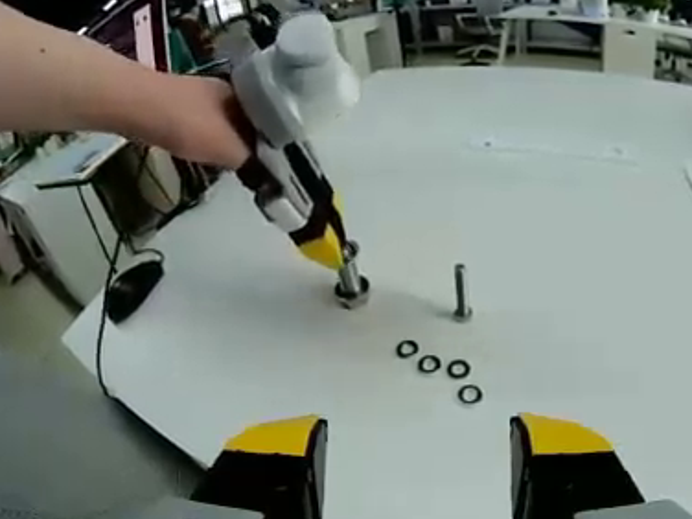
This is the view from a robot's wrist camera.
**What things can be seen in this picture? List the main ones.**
Bolts, dark rings, grippers, an arm, a computer mouse, a white table, desks, a chair

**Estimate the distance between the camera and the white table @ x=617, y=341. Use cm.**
26.7 centimetres

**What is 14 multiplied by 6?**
84

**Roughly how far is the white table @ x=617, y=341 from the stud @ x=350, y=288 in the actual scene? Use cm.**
25.2 centimetres

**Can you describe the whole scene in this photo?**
A hand holds a gripper with yellow tips over a white tabletop, near a metal bolt standing upright. Another bolt and several small dark rings sit on the table, and a second pair of yellow and black gripper jaws shows at the bottom edge. Behind the table is an office-like room with desks and a chair.

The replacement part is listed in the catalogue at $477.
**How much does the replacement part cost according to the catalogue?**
$477

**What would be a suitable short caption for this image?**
Handling bolts with a yellow-tipped gripper

